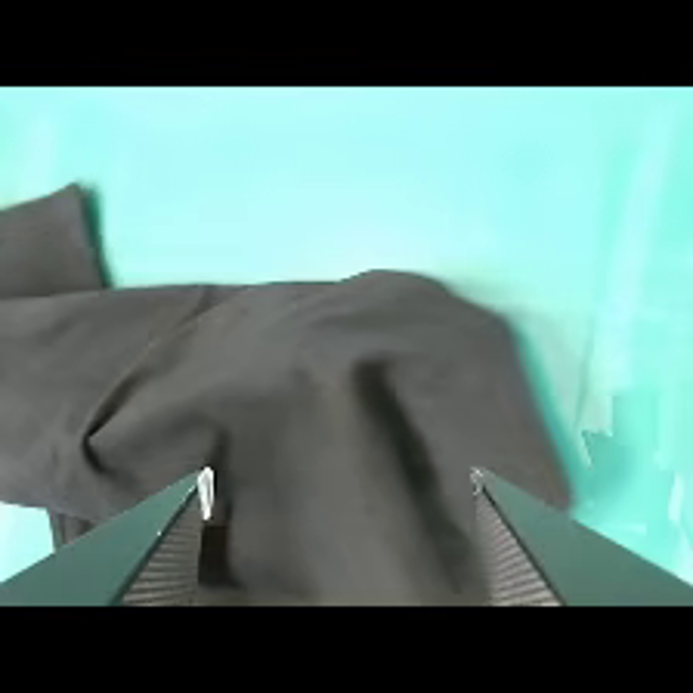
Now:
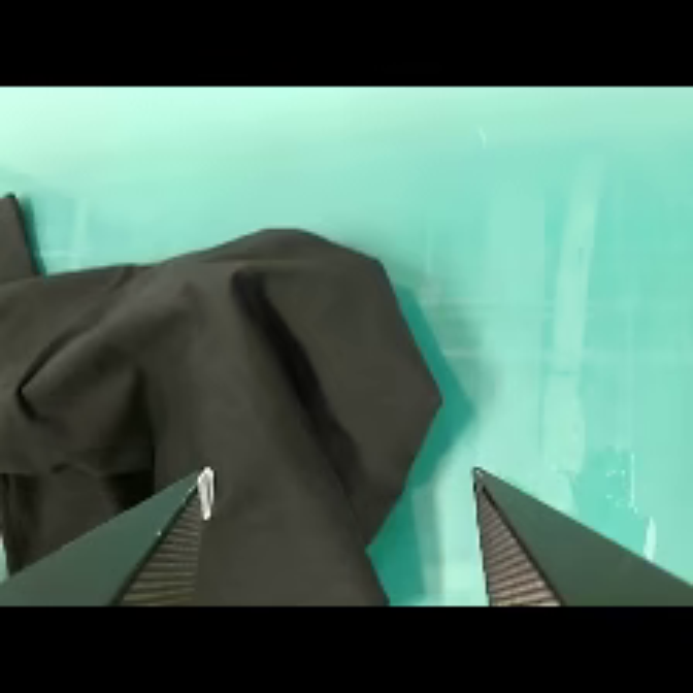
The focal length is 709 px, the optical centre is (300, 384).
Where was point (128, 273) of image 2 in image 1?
[208, 298]
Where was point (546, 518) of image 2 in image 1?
on the gripper
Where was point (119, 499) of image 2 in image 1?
hidden
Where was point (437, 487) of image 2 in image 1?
hidden
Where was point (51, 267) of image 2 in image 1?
[121, 276]
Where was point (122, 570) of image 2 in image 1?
on the gripper
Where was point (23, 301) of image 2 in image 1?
[91, 321]
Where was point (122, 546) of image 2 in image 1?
on the gripper
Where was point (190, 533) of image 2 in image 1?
on the gripper
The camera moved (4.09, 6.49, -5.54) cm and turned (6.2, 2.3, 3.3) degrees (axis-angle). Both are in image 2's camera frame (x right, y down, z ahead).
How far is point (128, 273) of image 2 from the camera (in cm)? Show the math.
Same point in image 1: (208, 298)
Lens distortion: small
With the camera's turn undone = (208, 298) rotated by (-6.2, -2.3, -3.3) degrees = (177, 381)
Parallax in y = 381 - 273 = 108 px
Pixels from centre = 381 - 384 = -3 px
Depth = (focal length * move down - pixels from centre * move ahead) / parallax = (709 * 6.49 - (-3) * (-5.54)) / 108 = (4601.41 - 16.62) / 108 = 4584.79 / 108 = 42.5 cm
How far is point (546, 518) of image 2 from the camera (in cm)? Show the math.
Same point in image 1: it moves with the camera, so can't triangulate
Estimated depth: about 13.5 cm
